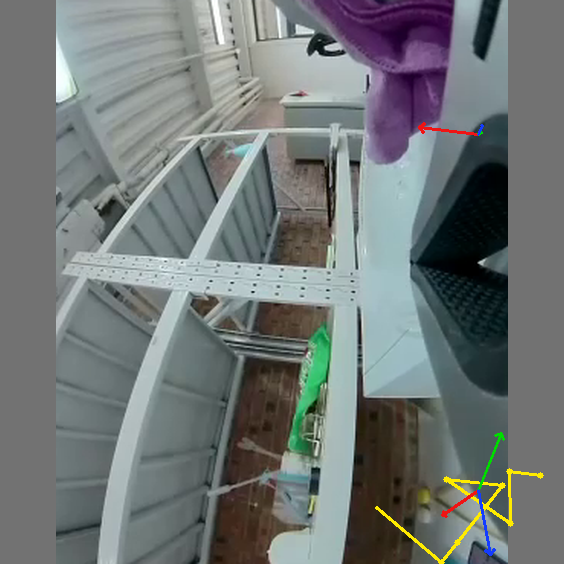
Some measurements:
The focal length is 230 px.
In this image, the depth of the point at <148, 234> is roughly 98.8 centimetres.
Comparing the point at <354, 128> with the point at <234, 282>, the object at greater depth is the point at <354, 128>.
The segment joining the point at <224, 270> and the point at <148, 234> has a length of 62.6 centimetres.
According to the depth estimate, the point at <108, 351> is 81.3 centimetres from the camera.
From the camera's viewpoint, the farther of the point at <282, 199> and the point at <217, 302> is the point at <282, 199>.
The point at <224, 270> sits 61.7 centimetres from the camera.
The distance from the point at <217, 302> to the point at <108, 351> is 64.4 centimetres.
